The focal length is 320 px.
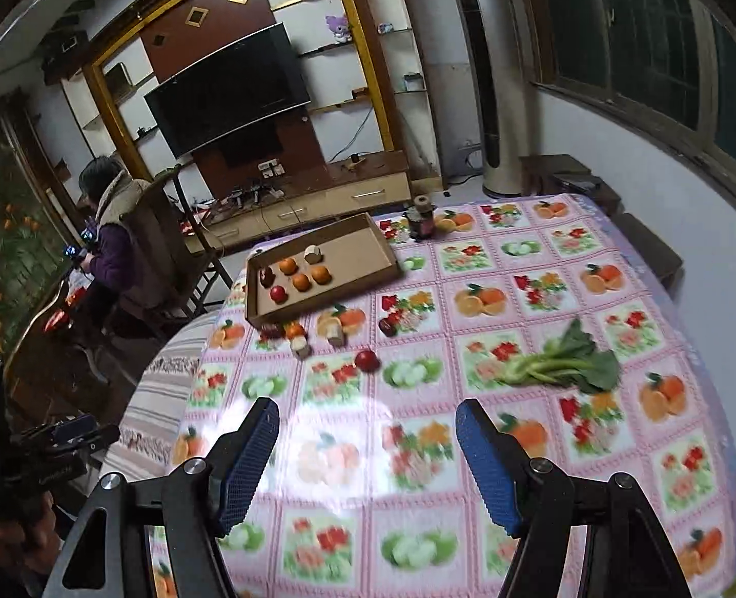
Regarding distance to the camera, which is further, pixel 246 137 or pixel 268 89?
pixel 246 137

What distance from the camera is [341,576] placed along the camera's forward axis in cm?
25.8

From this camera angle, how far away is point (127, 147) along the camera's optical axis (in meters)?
1.956

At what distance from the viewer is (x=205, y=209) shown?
243.9 cm

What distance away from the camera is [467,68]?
5.844 ft

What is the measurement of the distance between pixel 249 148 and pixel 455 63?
1747 millimetres

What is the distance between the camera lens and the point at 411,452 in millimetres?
360

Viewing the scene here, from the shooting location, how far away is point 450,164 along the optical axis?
236.4 cm

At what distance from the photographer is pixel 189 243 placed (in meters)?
2.323

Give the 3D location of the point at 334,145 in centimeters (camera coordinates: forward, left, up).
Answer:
(233.0, 26.7, 124.4)

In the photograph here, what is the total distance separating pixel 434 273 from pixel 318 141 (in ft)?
7.071

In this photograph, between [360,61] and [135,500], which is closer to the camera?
[135,500]

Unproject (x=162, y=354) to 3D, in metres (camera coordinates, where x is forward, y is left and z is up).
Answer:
(0.903, 0.704, -0.179)

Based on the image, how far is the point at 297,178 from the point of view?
2371 millimetres

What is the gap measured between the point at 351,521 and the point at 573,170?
1793mm

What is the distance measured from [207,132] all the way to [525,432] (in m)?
2.692

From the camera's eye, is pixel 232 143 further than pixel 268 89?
Yes

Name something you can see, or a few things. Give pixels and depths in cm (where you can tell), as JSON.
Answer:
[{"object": "table", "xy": [661, 298]}, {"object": "red apple", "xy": [278, 294], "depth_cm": 60.5}, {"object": "cardboard tray", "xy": [357, 244], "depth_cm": 69.7}, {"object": "person", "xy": [118, 239], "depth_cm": 95.6}, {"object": "leafy green vegetable", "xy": [562, 365], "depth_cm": 36.4}, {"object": "dark red fruit", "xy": [387, 326], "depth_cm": 49.9}]
